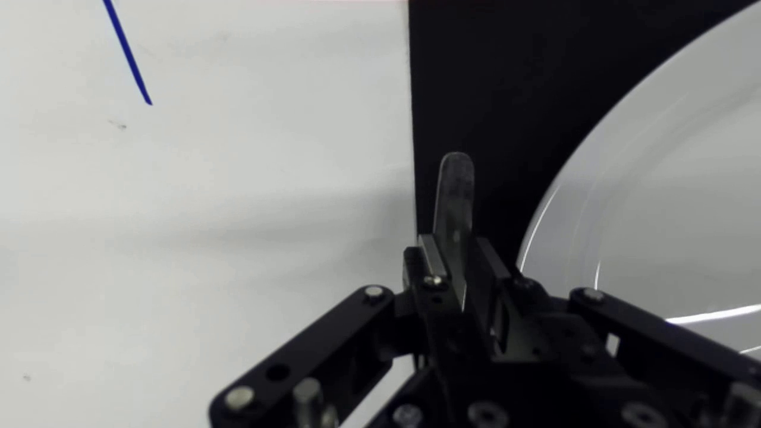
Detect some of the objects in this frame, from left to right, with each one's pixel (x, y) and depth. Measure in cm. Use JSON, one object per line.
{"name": "white plate", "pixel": [151, 257], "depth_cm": 19.8}
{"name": "black placemat", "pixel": [515, 87], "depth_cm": 16.1}
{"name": "white plate", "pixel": [657, 210], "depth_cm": 18.3}

